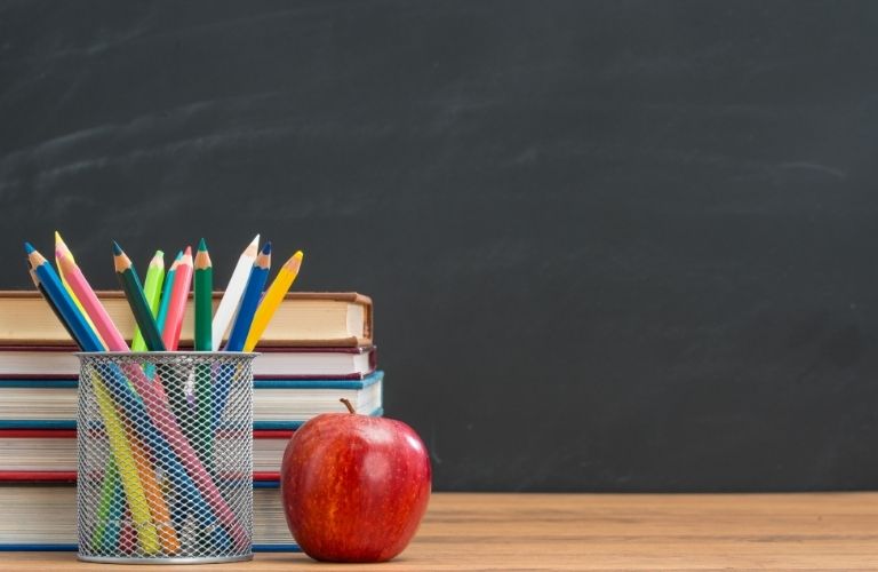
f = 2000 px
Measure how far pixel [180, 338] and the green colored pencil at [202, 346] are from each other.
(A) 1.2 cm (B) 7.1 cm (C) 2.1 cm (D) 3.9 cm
(D)

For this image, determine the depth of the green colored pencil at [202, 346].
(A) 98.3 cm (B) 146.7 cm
(A)

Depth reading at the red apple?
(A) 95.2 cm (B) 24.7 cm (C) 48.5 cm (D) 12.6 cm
(A)

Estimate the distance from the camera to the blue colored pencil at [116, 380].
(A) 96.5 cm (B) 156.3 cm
(A)

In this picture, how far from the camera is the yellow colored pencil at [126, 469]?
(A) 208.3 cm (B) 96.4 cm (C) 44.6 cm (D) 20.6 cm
(B)

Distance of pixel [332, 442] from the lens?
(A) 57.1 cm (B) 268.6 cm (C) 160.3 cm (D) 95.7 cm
(D)

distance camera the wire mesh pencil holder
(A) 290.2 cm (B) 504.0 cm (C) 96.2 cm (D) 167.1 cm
(C)

